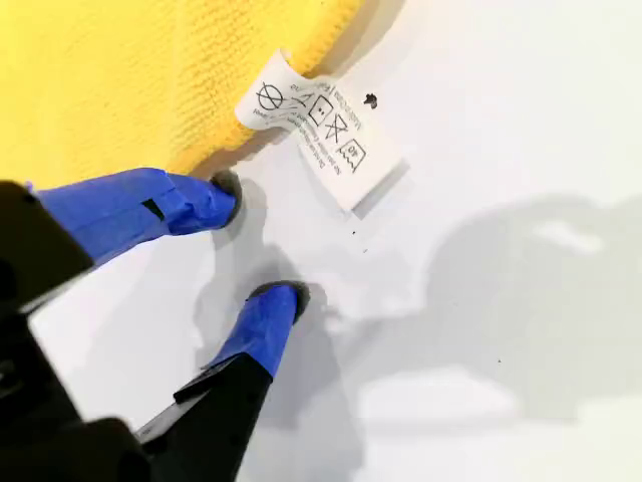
distance from the surface at 108,296 to the surface at 270,261 is roughly 8.4 centimeters
Measured point to point, the surface at 360,461 and the surface at 10,47 are 23.1 centimeters apart.
The picture puts the surface at 270,261 at a depth of 15.8 centimeters.
Of the surface at 360,461 and the surface at 46,31, the camera is closer to the surface at 360,461.
Measured from the camera, the closer of the surface at 98,15 and the surface at 35,170 is the surface at 98,15.
The depth of the surface at 108,296 is 19.5 centimeters.
